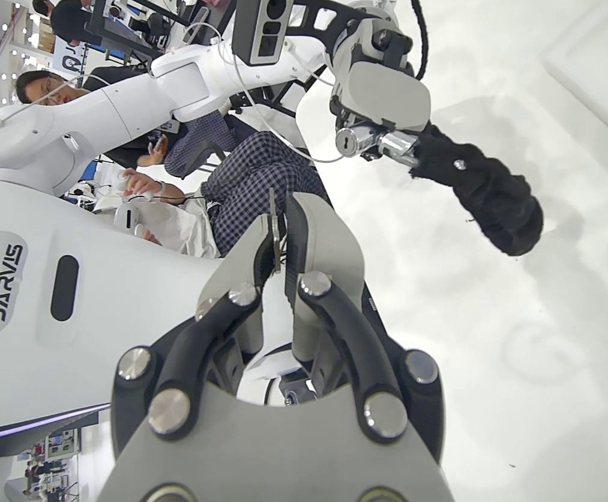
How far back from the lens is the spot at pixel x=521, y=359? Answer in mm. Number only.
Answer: 387
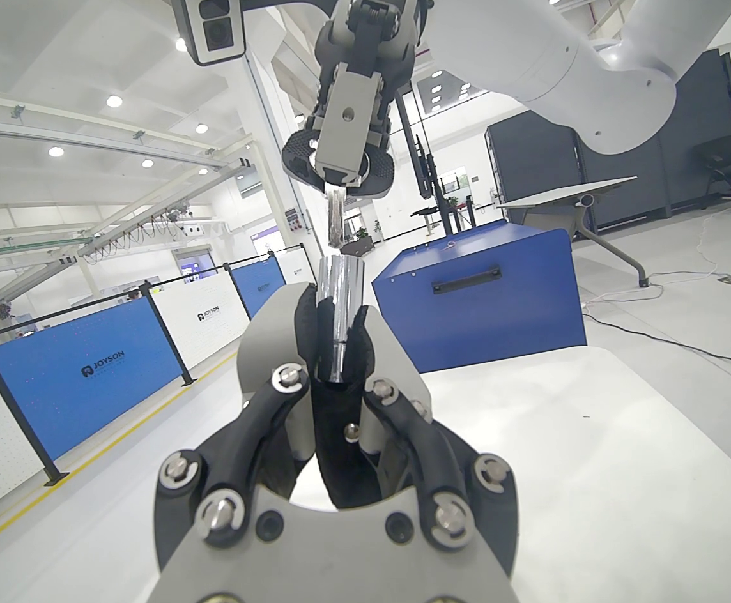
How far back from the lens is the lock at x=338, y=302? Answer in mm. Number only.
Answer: 121
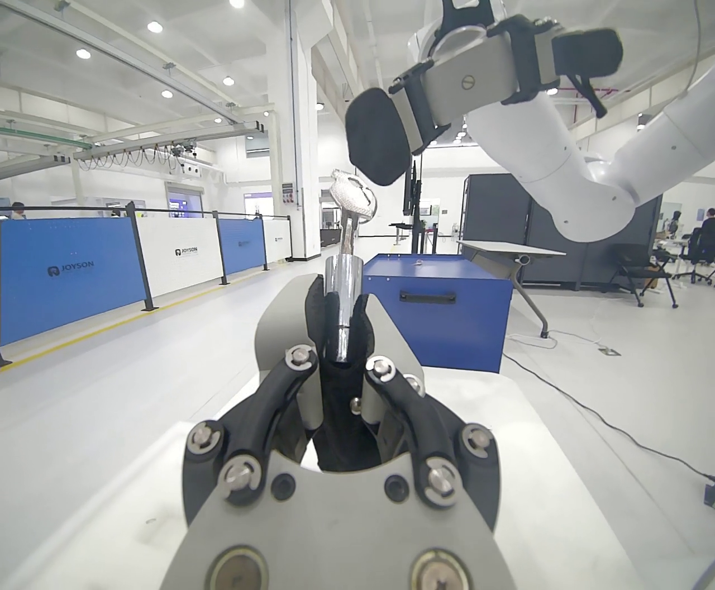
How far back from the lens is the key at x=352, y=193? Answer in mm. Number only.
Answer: 142
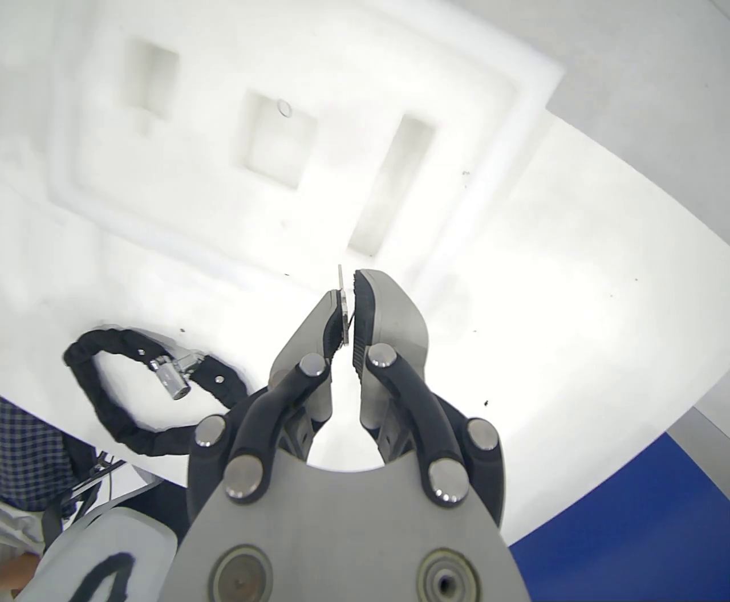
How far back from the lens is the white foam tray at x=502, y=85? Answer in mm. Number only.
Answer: 148
